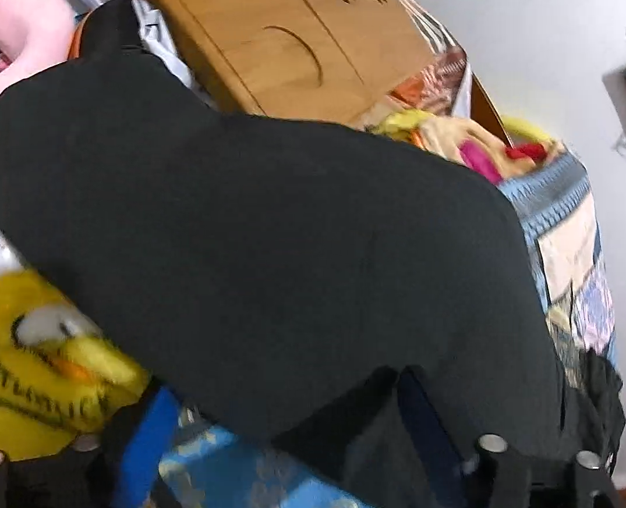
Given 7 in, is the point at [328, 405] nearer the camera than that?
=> Yep.
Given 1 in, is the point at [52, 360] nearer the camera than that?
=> Nope.
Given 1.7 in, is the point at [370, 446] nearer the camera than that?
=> Nope.
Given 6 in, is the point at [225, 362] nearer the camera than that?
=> Yep.
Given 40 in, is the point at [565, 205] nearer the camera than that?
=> Yep.
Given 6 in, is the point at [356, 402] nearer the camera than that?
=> Yep.
